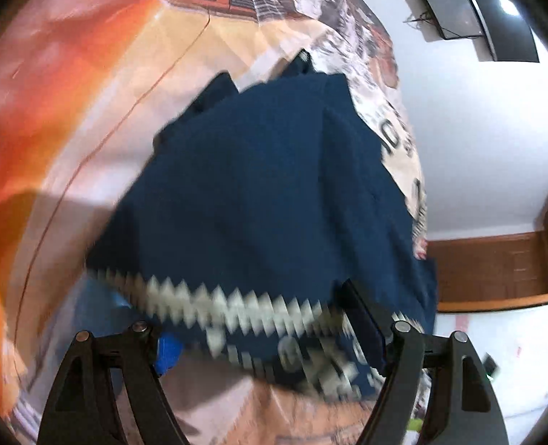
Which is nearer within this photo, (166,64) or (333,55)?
(166,64)

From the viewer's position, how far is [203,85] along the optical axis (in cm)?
11.1

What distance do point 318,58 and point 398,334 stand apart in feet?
0.856

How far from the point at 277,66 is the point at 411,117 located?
1500mm

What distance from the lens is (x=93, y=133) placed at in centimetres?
6.7

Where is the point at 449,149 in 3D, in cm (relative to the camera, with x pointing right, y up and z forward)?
(131.1, 54.8, 119.9)

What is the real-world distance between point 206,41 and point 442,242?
2.580 m

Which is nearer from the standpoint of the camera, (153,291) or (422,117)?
(153,291)

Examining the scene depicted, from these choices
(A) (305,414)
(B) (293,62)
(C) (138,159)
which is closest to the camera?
(C) (138,159)

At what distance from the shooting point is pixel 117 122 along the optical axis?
75mm

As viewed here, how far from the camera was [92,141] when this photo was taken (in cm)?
6.9

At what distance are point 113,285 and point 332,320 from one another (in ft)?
0.340

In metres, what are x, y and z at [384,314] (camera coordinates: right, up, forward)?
(0.044, -0.037, 0.076)

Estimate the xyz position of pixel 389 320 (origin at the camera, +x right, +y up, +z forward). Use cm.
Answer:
(4.5, -3.8, 7.2)

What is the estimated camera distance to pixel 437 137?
3.885ft

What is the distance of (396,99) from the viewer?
1.622ft

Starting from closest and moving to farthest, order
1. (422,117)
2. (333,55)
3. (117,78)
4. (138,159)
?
(117,78) < (138,159) < (333,55) < (422,117)

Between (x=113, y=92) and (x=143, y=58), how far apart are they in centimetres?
2.1

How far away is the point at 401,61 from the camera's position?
89.3 centimetres

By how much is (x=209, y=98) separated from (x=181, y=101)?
16mm

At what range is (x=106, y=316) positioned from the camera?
0.072 m

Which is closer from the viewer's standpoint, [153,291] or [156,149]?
[153,291]

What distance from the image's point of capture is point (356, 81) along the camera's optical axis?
0.711 ft
